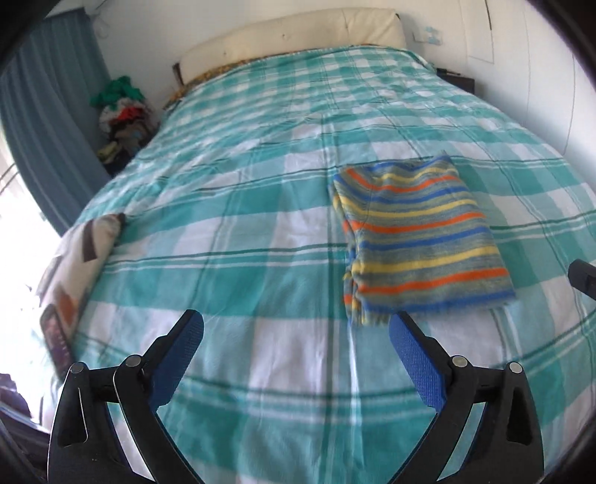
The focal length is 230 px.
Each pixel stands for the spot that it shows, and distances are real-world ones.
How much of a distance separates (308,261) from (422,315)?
0.466 feet

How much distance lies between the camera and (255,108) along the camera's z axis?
86.4 cm

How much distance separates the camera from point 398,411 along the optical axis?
0.139 m

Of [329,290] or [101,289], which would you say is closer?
[329,290]

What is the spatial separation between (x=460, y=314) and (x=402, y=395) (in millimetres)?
95

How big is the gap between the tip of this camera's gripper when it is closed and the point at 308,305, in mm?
105

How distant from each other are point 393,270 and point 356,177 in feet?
0.535

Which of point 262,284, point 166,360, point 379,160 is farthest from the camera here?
point 379,160

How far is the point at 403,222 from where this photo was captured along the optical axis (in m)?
0.248

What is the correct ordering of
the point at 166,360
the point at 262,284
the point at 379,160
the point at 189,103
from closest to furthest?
the point at 166,360, the point at 262,284, the point at 379,160, the point at 189,103

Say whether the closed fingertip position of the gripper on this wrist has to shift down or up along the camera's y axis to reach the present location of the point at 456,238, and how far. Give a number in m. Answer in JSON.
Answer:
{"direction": "up", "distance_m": 0.044}

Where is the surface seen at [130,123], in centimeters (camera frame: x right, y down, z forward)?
(-142.6, -107.6, 140.3)

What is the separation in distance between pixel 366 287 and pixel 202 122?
1.181 meters

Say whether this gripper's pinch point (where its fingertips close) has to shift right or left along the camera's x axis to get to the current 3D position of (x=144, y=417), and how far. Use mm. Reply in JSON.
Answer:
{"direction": "left", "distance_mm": 41}

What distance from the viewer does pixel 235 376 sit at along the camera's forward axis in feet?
0.639

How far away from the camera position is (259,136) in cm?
57.8

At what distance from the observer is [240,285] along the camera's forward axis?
267 mm

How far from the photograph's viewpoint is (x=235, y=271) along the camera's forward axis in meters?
0.282

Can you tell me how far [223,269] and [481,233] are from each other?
0.319m

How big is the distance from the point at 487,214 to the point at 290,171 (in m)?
0.339

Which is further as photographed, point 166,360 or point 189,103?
point 189,103

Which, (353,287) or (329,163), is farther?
(329,163)

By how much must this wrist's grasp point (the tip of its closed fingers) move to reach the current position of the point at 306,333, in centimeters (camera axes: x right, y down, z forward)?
(1.2, 5.0, 8.1)

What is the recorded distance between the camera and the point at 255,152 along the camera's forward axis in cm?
50.6

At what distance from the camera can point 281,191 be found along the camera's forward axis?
37.4 centimetres

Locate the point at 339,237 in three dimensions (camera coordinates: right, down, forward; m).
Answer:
(0.055, -0.012, 0.280)

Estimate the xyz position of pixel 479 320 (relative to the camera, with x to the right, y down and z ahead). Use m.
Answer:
(0.180, 0.072, 0.161)
